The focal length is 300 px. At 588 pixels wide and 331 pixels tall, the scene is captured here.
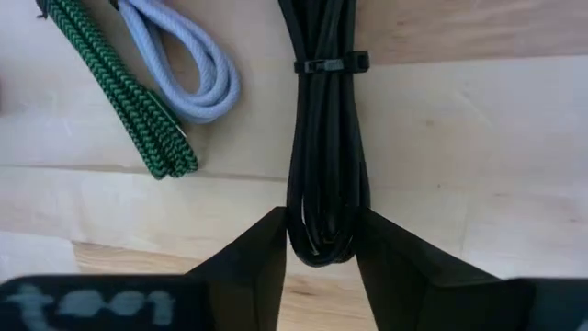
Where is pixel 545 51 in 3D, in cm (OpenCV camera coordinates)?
(7.2, -3.4, 8.5)

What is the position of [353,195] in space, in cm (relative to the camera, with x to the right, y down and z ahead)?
(2.0, 0.9, 10.2)

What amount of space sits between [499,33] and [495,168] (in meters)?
0.042

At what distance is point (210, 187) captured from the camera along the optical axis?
0.134 metres

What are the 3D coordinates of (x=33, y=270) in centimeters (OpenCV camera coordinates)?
(-17.4, 6.8, 19.6)

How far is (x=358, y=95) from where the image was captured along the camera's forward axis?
10.4cm

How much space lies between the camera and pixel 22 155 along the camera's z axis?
0.166 meters

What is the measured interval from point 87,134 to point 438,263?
162 mm

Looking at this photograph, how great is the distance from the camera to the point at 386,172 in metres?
0.109

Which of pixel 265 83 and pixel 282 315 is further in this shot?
pixel 282 315

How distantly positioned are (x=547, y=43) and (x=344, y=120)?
0.061 metres

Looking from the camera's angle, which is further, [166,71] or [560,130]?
[166,71]

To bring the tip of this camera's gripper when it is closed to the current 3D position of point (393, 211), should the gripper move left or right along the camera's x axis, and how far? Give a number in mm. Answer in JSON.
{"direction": "right", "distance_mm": 27}

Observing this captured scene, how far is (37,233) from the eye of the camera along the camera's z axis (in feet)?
0.600

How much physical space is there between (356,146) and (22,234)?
0.219 metres

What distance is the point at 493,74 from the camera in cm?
9.0

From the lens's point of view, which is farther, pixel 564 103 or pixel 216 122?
pixel 216 122

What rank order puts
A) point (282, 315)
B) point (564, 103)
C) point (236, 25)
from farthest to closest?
point (282, 315) > point (236, 25) > point (564, 103)

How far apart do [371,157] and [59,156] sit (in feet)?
0.530

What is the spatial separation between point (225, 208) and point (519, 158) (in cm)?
11.3

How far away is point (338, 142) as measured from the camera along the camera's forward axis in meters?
0.100

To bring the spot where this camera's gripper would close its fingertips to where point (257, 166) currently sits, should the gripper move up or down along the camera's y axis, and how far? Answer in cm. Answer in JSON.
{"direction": "up", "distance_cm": 2.0}

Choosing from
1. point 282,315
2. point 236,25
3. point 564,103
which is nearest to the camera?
point 564,103

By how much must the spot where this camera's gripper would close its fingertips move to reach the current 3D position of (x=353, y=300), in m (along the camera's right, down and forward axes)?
(0.015, 0.038, 0.019)

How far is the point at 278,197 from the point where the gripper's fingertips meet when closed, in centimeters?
2.4

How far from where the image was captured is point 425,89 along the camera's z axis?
0.319 ft

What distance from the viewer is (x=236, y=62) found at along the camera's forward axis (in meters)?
0.113
